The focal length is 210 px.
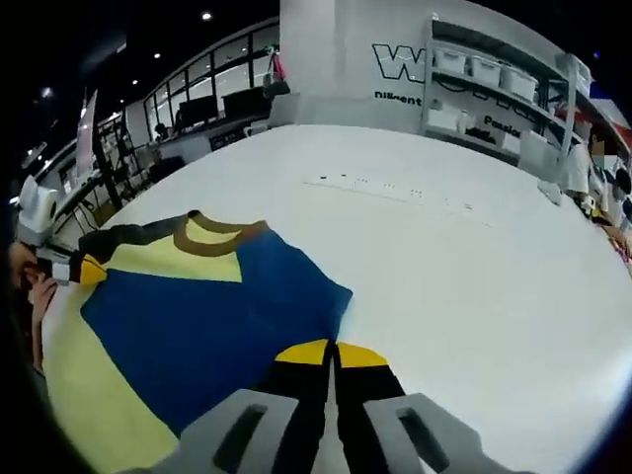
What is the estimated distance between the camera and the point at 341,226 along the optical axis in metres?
0.221

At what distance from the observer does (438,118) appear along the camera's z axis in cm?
133.1

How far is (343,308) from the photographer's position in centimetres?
13.6

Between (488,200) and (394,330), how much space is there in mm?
310

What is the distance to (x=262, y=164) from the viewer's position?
15.67 inches

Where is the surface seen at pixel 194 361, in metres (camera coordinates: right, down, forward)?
(-0.090, 0.077, 0.104)

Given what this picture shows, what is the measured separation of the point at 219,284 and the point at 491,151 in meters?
2.264

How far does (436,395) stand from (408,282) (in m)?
0.093

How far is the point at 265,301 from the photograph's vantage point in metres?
0.145

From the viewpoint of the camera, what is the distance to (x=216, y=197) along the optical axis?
0.292 meters

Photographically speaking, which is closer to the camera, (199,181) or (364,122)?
(199,181)

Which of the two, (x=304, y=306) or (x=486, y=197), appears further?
(x=486, y=197)

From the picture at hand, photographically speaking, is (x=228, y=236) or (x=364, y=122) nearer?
(x=228, y=236)

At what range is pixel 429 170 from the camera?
367 millimetres

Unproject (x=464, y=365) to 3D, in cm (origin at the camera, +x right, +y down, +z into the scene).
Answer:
(9.3, 8.0, 10.2)

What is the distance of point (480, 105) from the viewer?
1.425m

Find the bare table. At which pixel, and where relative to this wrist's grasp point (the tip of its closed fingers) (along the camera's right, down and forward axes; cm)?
[474, 285], offset (12.1, -2.1, 2.5)

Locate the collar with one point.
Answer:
[212, 237]

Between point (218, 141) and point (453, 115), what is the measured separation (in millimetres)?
2169
